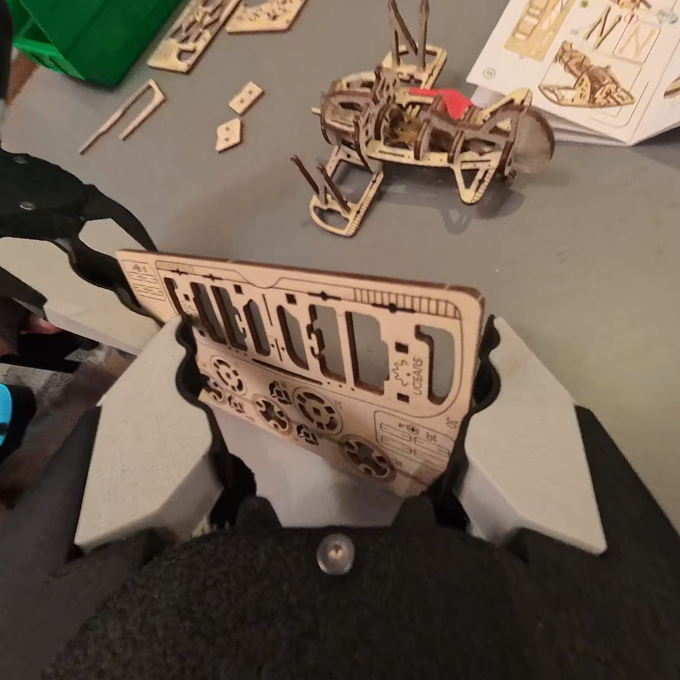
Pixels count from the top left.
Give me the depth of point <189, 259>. I'd estimate 119 millimetres.
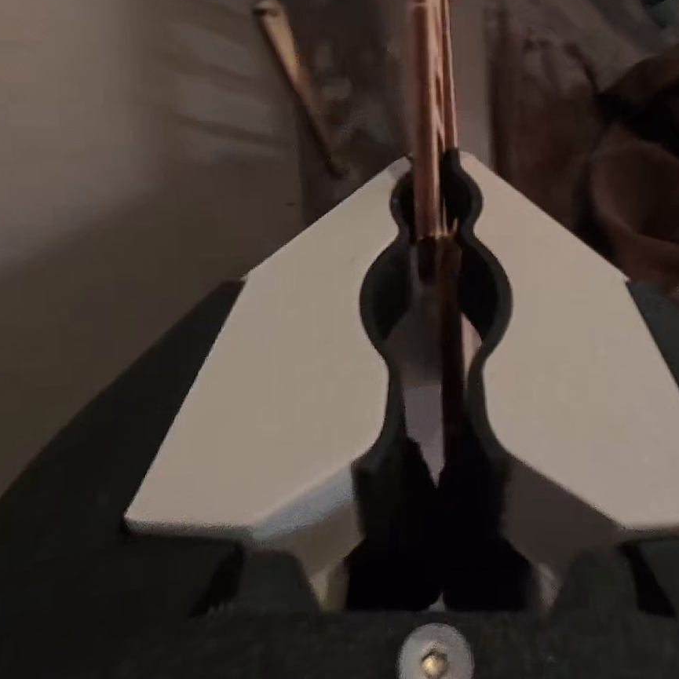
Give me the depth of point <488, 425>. I'd estimate 73 millimetres.
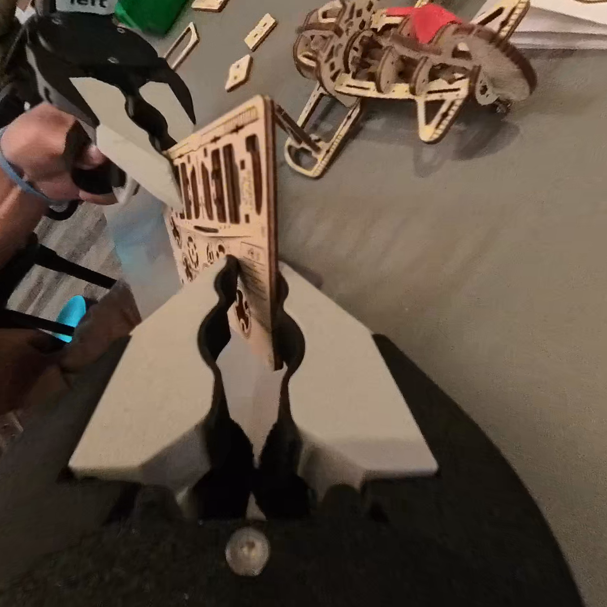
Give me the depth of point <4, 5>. I'd estimate 1268 millimetres.
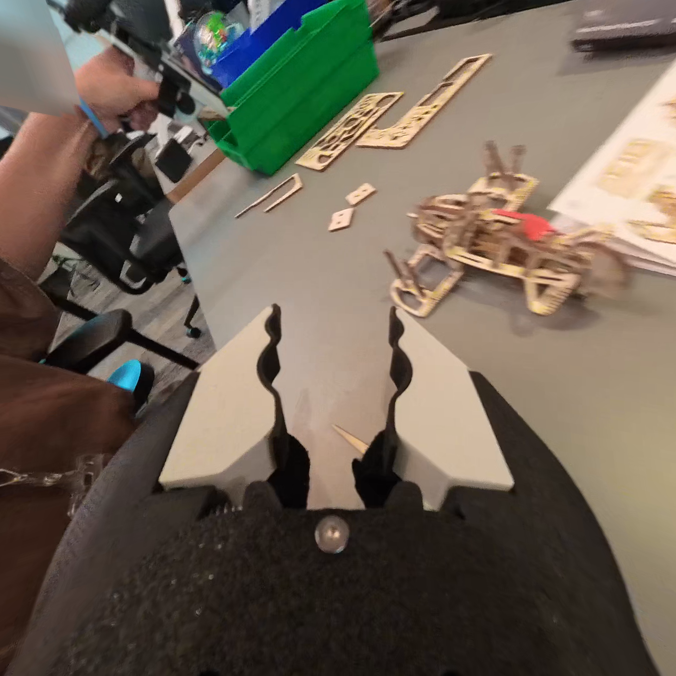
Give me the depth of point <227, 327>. I'd estimate 329 millimetres.
